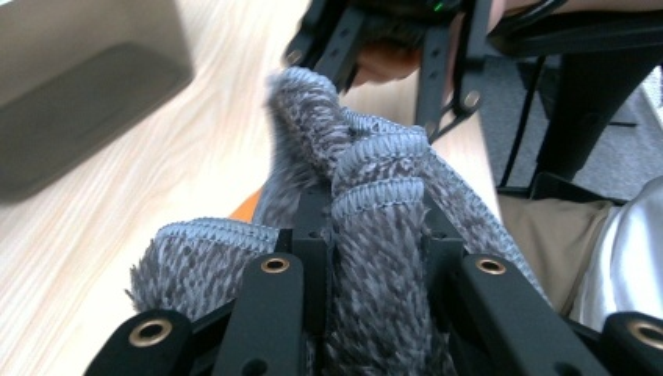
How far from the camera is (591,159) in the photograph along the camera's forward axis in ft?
3.558

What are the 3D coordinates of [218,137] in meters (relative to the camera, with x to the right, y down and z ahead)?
(-0.095, -0.043, 0.284)

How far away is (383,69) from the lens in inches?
8.04

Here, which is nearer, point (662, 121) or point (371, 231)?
point (371, 231)

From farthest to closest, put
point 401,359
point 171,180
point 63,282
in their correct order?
point 171,180 > point 63,282 > point 401,359

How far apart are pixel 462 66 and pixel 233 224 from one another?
121mm

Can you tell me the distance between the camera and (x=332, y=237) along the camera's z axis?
0.081m

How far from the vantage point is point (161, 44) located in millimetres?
294

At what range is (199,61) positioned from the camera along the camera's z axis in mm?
343

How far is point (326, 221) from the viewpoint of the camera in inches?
3.30

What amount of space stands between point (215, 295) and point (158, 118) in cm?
26.3

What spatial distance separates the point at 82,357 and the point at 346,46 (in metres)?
0.221

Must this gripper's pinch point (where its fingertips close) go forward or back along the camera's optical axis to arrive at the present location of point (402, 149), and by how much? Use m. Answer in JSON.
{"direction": "back", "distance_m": 0.028}

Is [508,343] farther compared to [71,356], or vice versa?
[71,356]

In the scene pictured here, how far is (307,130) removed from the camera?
99 mm

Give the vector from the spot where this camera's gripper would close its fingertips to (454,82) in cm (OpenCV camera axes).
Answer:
(4.7, -5.6, 4.2)

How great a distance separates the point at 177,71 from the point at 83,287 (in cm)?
19.9

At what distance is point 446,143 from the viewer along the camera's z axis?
0.278 metres

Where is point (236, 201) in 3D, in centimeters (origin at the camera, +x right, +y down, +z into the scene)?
(-6.9, 1.0, 24.8)

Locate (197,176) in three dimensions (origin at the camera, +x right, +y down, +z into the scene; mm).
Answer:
(-103, -9, 262)

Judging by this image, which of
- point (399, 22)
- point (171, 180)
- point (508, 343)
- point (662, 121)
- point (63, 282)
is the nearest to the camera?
point (508, 343)

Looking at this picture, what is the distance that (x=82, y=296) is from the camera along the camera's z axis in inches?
8.24

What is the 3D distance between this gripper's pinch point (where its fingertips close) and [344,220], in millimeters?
35

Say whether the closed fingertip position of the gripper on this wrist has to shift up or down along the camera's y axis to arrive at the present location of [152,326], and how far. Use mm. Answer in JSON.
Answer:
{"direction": "down", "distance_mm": 17}

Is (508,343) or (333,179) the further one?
(333,179)

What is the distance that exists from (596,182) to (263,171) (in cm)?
115.9

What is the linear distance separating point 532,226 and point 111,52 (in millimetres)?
412
